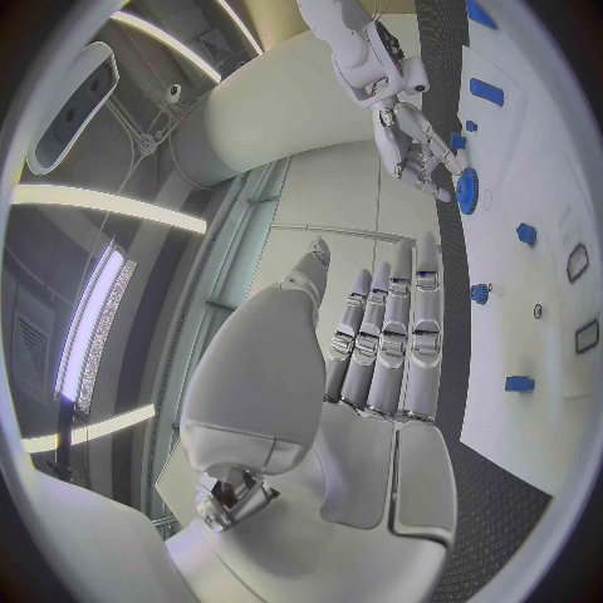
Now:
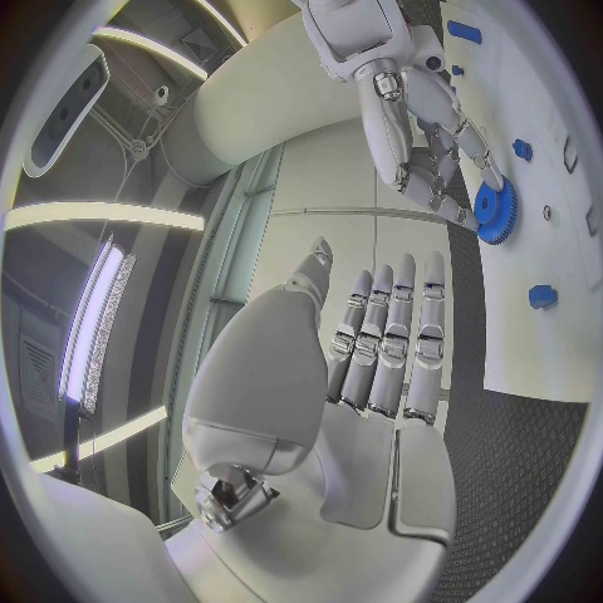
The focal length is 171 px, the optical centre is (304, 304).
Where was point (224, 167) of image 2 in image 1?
[230, 173]
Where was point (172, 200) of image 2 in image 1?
[176, 199]
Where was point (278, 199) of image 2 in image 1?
[281, 211]
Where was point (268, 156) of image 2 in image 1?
[274, 167]
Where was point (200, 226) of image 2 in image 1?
[201, 229]
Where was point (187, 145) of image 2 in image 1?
[195, 146]
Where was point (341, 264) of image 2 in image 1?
[338, 285]
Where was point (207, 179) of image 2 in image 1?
[213, 181]
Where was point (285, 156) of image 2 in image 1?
[291, 169]
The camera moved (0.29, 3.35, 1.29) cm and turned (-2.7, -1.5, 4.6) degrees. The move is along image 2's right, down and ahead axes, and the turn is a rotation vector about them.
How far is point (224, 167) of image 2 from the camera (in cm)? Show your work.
Match in image 1: (230, 173)
Lens distortion: too large to triangulate
Depth ~ 150.3 cm
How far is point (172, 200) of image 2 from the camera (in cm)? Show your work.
Match in image 1: (176, 199)
Lens distortion: too large to triangulate
Depth ~ 155.8 cm
